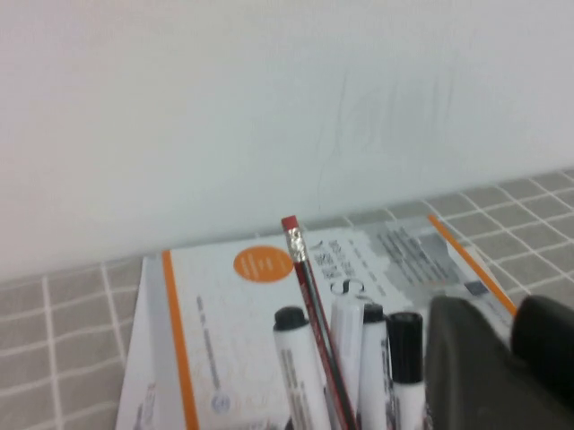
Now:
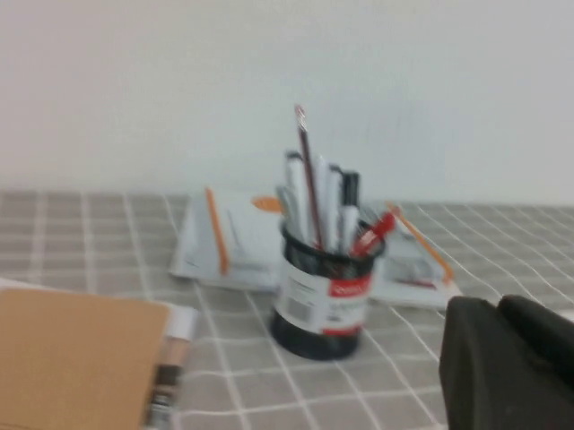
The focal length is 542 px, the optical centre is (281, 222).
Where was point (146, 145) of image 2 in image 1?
[62, 201]
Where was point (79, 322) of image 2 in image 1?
out of view
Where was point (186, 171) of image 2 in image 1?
[132, 221]
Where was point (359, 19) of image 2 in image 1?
out of view
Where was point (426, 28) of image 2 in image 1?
out of view
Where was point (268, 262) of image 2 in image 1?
[268, 418]
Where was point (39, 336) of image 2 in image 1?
out of view
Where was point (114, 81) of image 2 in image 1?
out of view
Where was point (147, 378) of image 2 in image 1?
out of view
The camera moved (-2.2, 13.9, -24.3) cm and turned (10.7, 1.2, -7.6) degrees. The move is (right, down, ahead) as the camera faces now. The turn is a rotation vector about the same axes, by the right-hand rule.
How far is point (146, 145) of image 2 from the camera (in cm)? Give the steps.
Match in image 1: (62, 201)
Lens distortion: small
Without the rotation = (62, 201) rotated by (-10.7, -1.2, 7.6) degrees = (46, 273)
Parallax in y = 273 - 145 = 128 px
Pixels from centre = 273 - 222 = 51 px
Depth = (focal length · move down - pixels from centre · move ahead) / parallax = (542 · 13.9 - 51 · (-24.3)) / 128 = (7533.8 - (-1239.3)) / 128 = 8773.1 / 128 = 68.5 cm
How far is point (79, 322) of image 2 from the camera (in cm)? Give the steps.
Match in image 1: out of view, so can't triangulate
Depth by eye ≈ 41.9 cm
